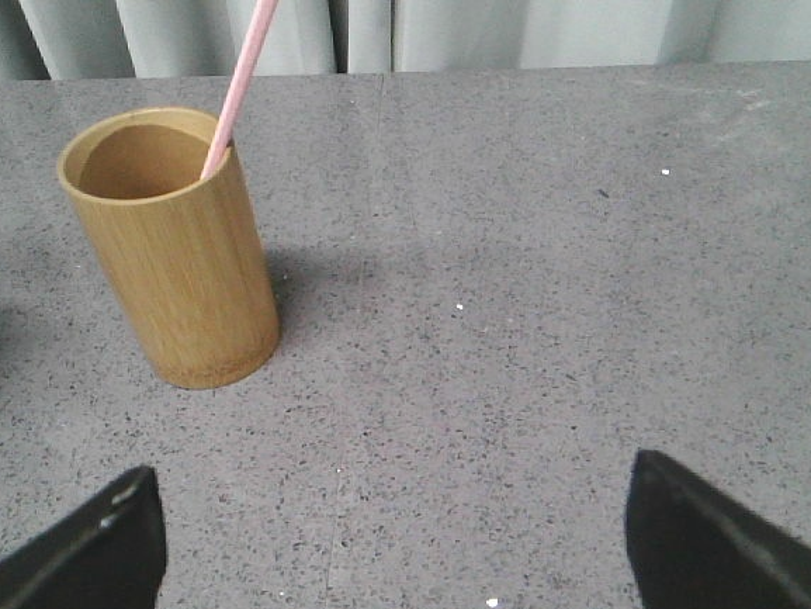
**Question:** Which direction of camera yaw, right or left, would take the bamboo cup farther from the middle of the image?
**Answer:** Right

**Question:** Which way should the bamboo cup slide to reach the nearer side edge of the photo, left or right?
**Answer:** Left

